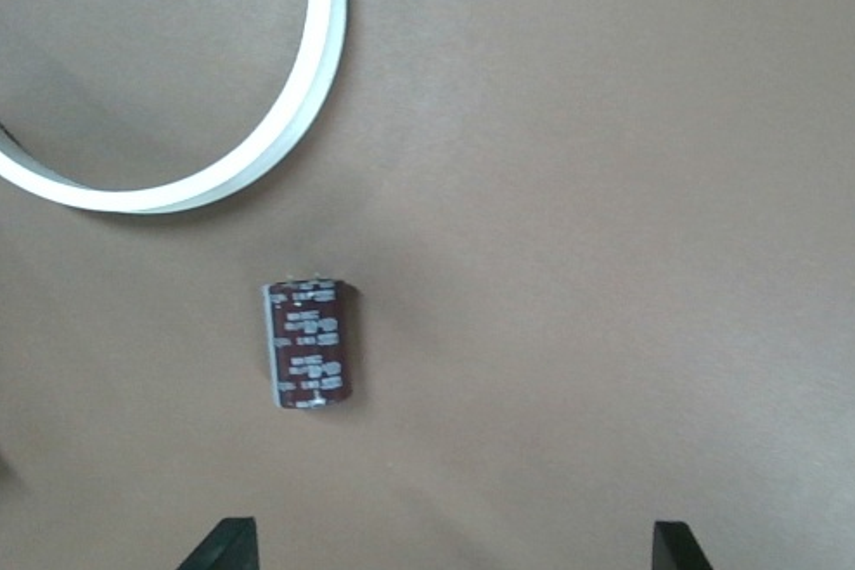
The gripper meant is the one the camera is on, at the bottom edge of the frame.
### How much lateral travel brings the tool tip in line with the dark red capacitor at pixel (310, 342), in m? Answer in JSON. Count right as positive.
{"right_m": -0.058}

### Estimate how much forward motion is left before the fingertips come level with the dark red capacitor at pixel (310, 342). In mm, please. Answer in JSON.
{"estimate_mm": 84}

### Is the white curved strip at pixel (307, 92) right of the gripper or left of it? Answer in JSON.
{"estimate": "left"}

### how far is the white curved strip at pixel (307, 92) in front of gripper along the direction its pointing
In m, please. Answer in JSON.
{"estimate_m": 0.091}

